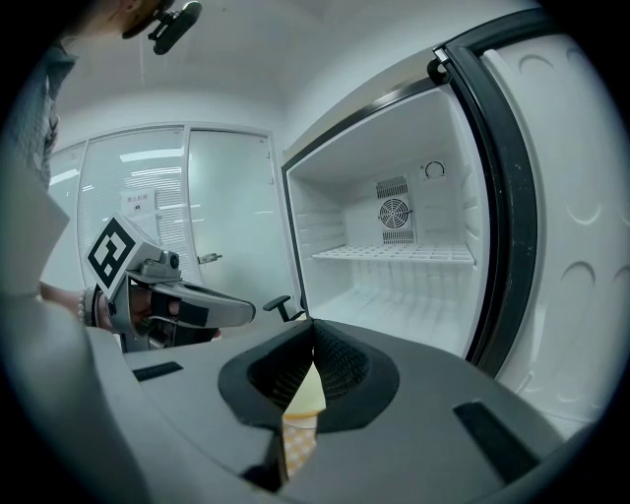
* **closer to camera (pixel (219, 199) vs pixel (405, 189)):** Pixel (405, 189).
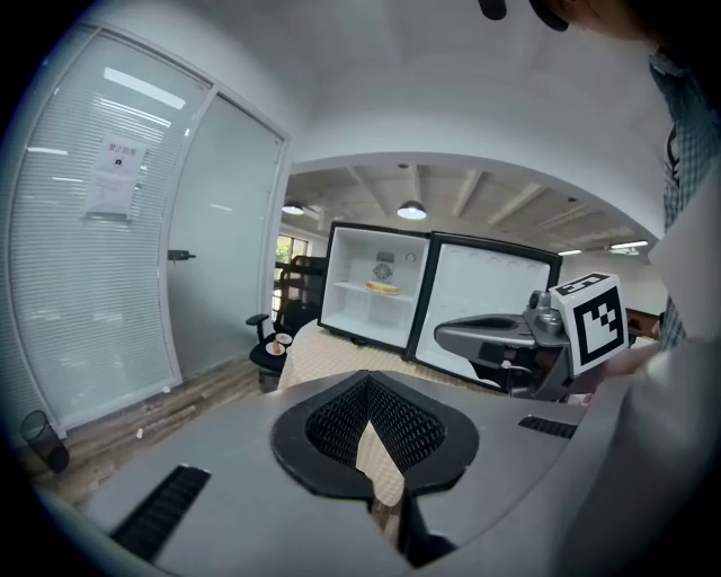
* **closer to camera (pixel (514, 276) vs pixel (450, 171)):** Pixel (514, 276).
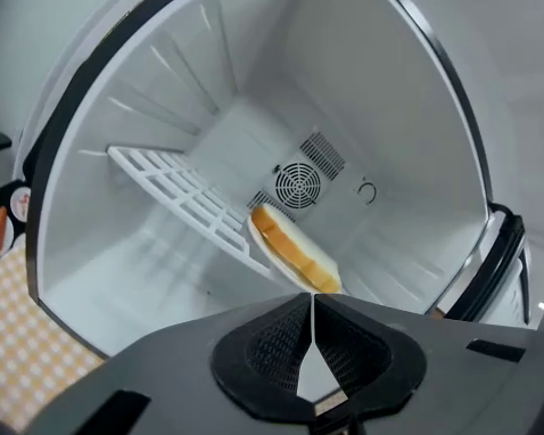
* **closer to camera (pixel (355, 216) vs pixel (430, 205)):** Pixel (430, 205).
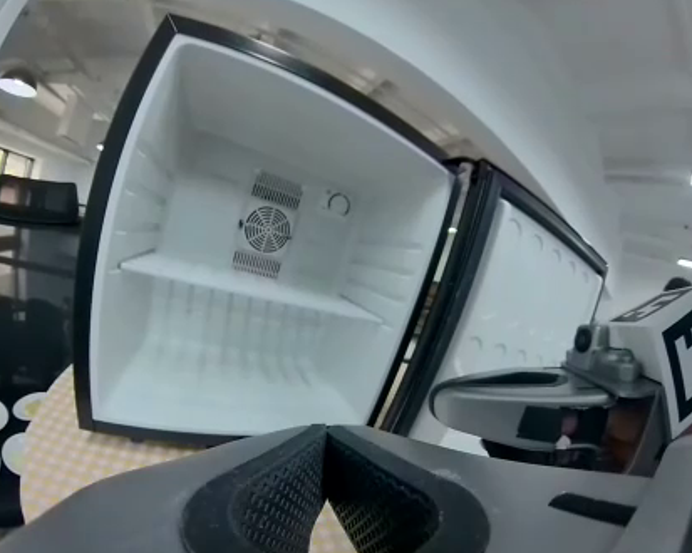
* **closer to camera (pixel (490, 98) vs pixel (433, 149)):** Pixel (433, 149).
